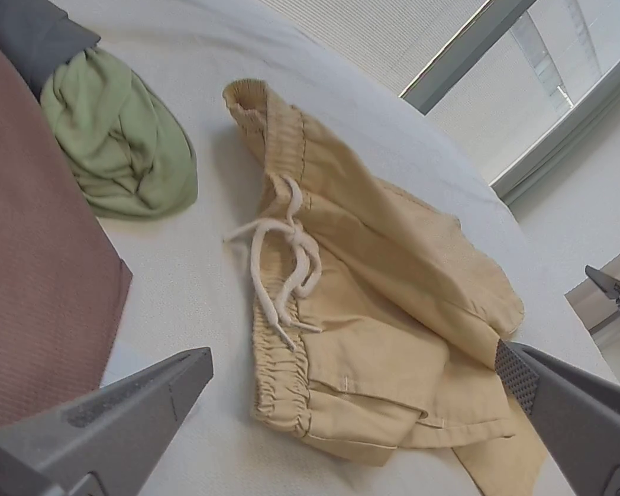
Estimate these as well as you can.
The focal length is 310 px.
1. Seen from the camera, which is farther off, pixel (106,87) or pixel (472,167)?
pixel (472,167)
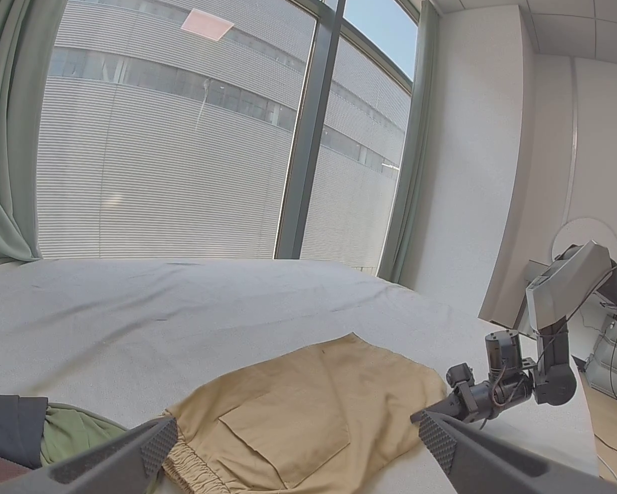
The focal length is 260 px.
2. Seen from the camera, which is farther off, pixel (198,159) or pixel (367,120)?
pixel (367,120)
